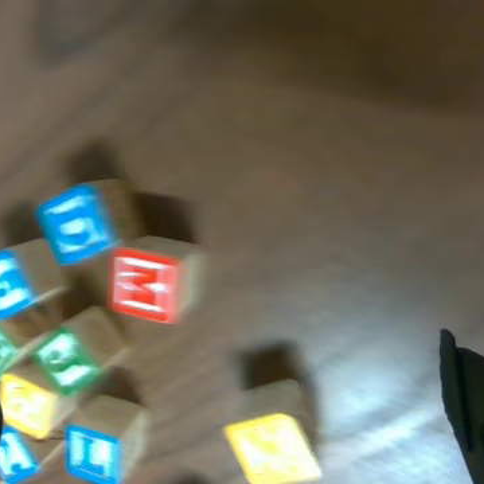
Operator: Edge to edge, how wide is the blue-faced cube seen at <86, 219>? A rough figure will do.
Robot: 0.03 m.
Operator: Estimate how far the blue-faced cube seen at <86, 219> lies from the yellow cube seen at <266, 438> in the physical scene. A rough figure will do.
Robot: 0.12 m.
Operator: Can you estimate how long the blue-faced cube seen at <86, 219> is? A rough figure will do.
Robot: 0.04 m.
Operator: How far does the yellow cube seen at <266, 438> lie from the point of view of this shot? A rough figure will do.
Robot: 0.19 m.
Operator: What's the camera's distance to the blue-faced cube seen at <86, 219>? A rough figure will do.
Robot: 0.20 m.
